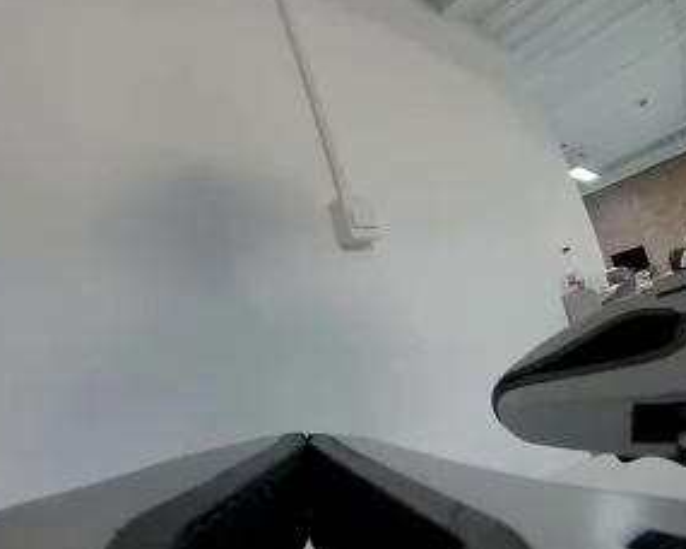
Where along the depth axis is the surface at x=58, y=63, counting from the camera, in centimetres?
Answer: Depth: 40.5 centimetres.
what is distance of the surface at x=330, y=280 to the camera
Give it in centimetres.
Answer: 61.3 centimetres from the camera.
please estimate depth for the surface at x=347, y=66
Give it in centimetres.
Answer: Maybe 84.2 centimetres.
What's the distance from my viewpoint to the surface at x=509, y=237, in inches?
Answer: It's about 43.6 inches away.
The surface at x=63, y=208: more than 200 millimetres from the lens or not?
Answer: yes
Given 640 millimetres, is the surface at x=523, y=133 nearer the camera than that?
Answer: no
